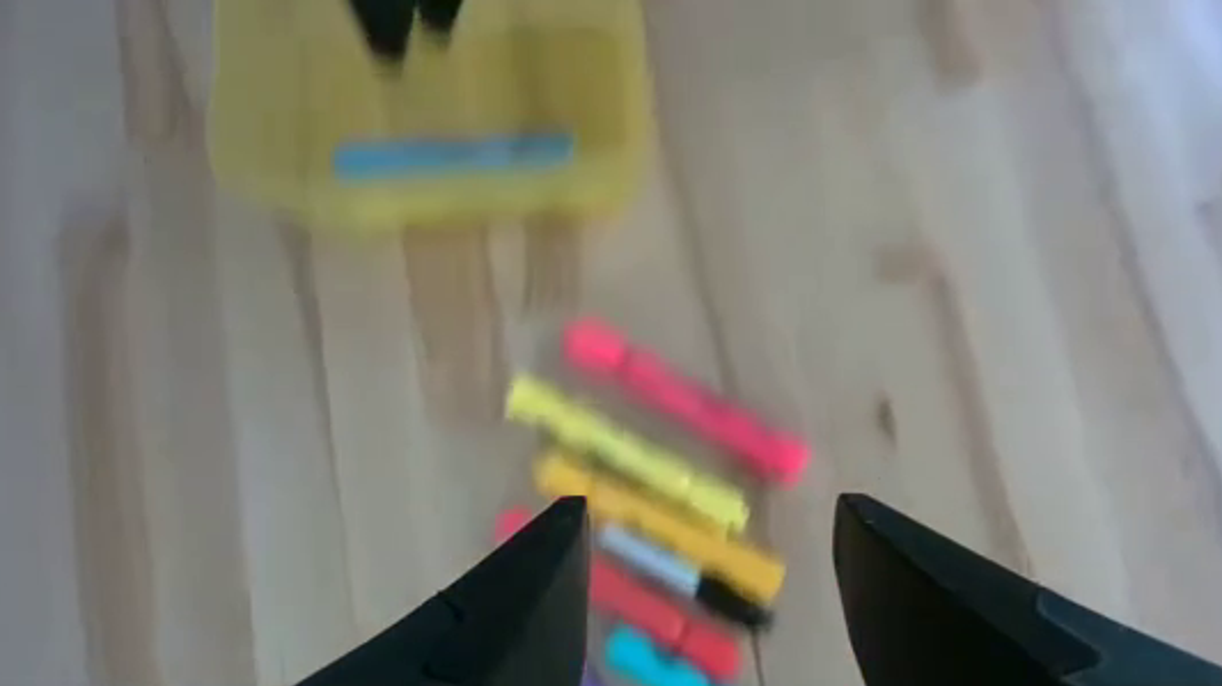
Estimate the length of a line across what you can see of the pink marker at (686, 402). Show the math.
Actual size: about 12.5 cm
Endpoints: (567, 331), (801, 470)
Size in the image = sqrt((801 - 567)^2 + (470 - 331)^2) = 272 px
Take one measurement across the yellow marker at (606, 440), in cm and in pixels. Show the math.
Actual size: about 12.0 cm
Endpoints: (509, 391), (749, 513)
Size in the image = sqrt((749 - 509)^2 + (513 - 391)^2) = 269 px
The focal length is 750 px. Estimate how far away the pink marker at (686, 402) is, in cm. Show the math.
Depth = focal length * actual size / size in the image = 750 * 12.5 / 272 = 34.5 cm
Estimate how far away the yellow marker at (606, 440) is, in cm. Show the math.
Depth = focal length * actual size / size in the image = 750 * 12.0 / 269 = 33.5 cm
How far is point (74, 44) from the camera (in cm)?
38.8
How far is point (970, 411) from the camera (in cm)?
35.3
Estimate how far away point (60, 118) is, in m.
0.38
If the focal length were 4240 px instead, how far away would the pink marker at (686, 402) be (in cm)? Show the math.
Depth = focal length * actual size / size in the image = 4240 * 12.5 / 272 = 194.9 cm
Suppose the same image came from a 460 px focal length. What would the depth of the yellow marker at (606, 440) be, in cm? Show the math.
Depth = focal length * actual size / size in the image = 460 * 12.0 / 269 = 20.5 cm
